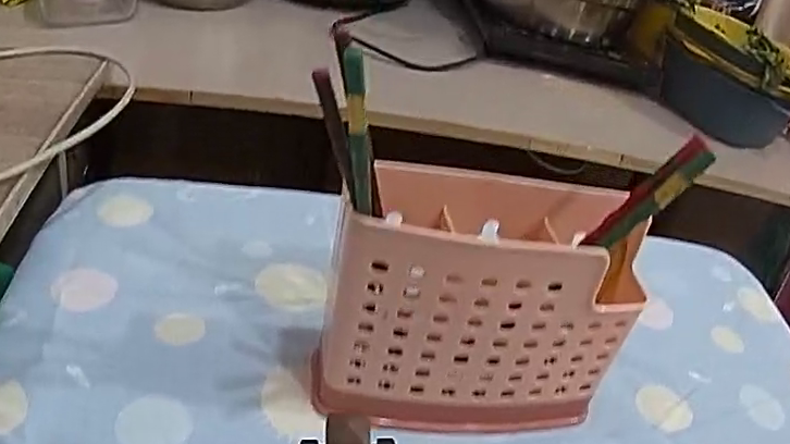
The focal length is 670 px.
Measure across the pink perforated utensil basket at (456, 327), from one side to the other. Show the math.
True span: about 15.9 cm
Opposite edges: (468, 430), (500, 176)
Span in the image = sqrt((500 - 468)^2 + (430 - 176)^2) = 256 px
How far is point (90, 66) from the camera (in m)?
0.600
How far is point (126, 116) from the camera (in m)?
0.767
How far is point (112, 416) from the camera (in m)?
0.379
